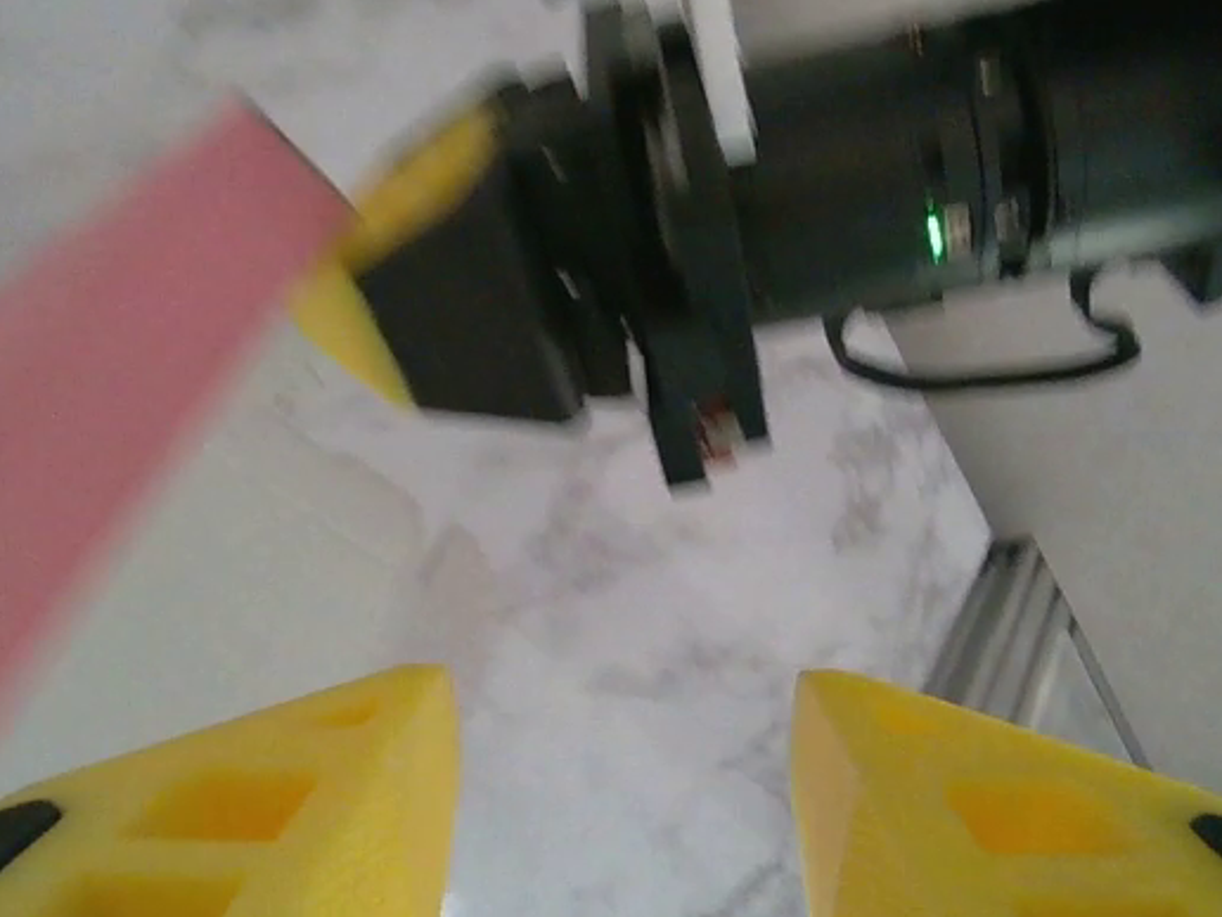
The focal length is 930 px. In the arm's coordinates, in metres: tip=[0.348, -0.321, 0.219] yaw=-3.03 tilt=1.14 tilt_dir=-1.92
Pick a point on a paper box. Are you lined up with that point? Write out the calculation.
Paper box: at (72, 411)
Where the gripper would land, going straight down: (57, 792)
Offset right in the image ≈ -0.042 m
Offset up in the image ≈ 0.048 m
Image right, in the arm's axes = (cos(yaw), sin(yaw)) = (cos(-3.03), sin(-3.03)) = (-0.994, -0.111)
Image up, in the arm's axes = (-sin(yaw), cos(yaw)) = (0.111, -0.994)
Move = offset right * image right + offset up * image up = -0.042 * (-0.994, -0.111) + 0.048 * (0.111, -0.994) = (0.047, -0.043) m
Target = tip + move = (0.348, -0.321) + (0.047, -0.043) = (0.395, -0.364) m
Distance to move = sqrt(0.047^2 + (-0.043)^2) = 0.064 m
Lined up (within 0.02 m)? 0.064 >= 0.02, so no
